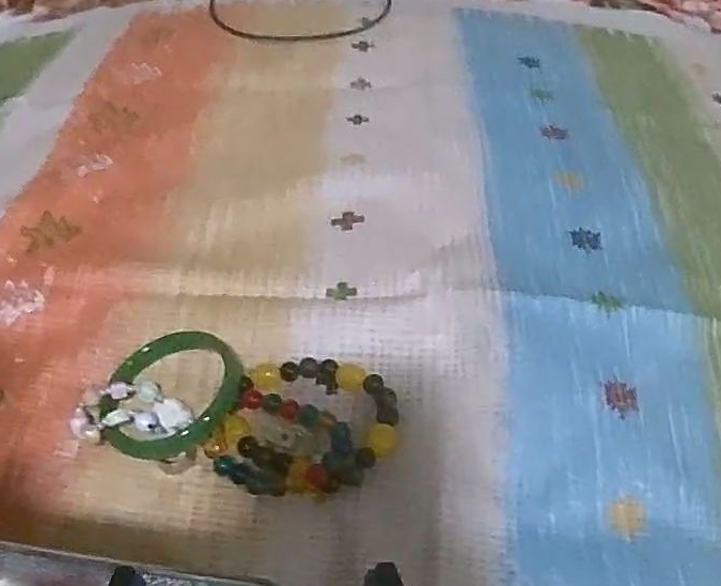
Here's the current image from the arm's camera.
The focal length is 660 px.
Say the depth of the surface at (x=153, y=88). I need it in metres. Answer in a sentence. From the lens, the surface at (x=153, y=88) is about 0.505 metres away.
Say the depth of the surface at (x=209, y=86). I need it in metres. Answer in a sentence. From the lens, the surface at (x=209, y=86) is about 0.502 metres away.
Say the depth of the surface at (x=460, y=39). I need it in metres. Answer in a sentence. From the lens, the surface at (x=460, y=39) is about 0.558 metres away.
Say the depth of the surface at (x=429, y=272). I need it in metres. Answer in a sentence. From the lens, the surface at (x=429, y=272) is about 0.354 metres away.
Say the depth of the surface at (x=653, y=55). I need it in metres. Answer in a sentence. From the lens, the surface at (x=653, y=55) is about 0.569 metres away.
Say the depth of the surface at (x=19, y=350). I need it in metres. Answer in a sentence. From the lens, the surface at (x=19, y=350) is about 0.321 metres away.
